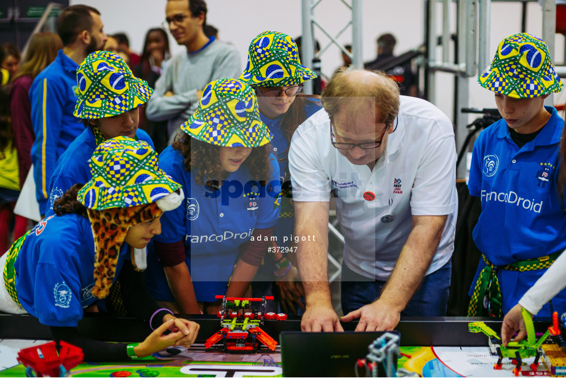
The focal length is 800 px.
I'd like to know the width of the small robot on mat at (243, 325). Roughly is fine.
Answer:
roughly 26 cm
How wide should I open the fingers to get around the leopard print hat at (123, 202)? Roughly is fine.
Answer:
roughly 27 cm
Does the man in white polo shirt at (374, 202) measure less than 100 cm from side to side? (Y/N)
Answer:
Y
